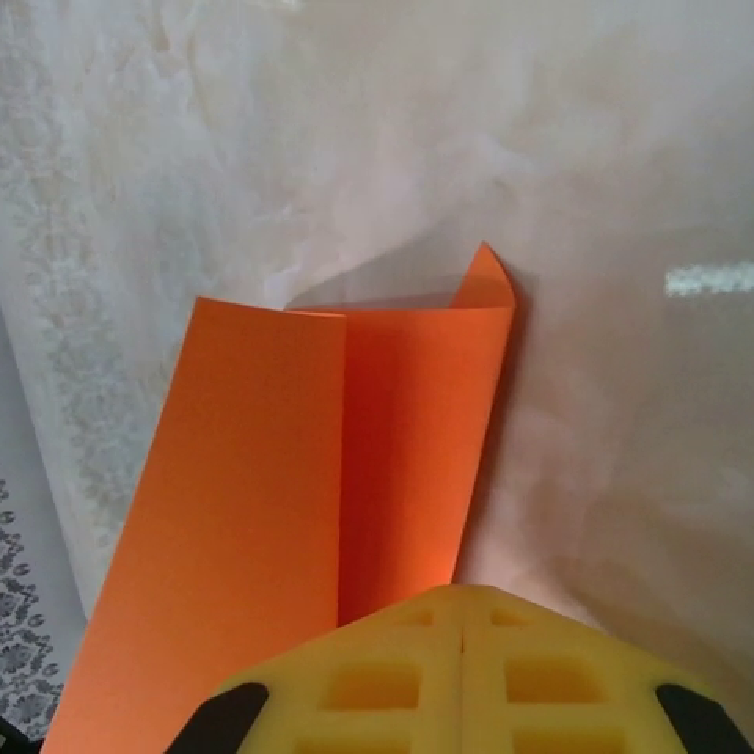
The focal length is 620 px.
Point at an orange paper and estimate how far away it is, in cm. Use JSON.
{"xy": [302, 498], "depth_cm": 10.8}
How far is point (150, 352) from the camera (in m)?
0.236
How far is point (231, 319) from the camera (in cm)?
10.6
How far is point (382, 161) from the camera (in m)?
0.105
